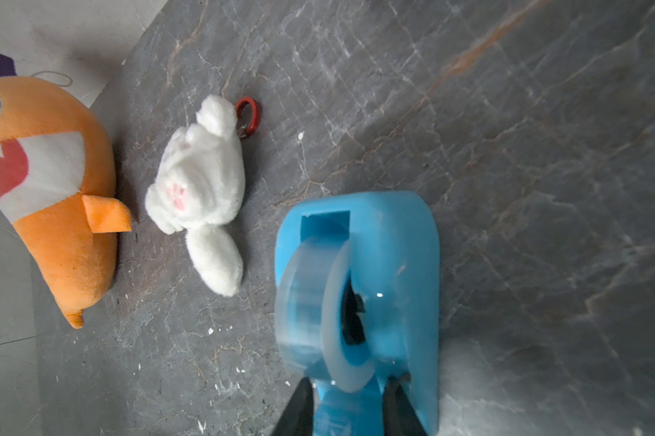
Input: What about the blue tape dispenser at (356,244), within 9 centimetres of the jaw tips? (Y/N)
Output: Y.
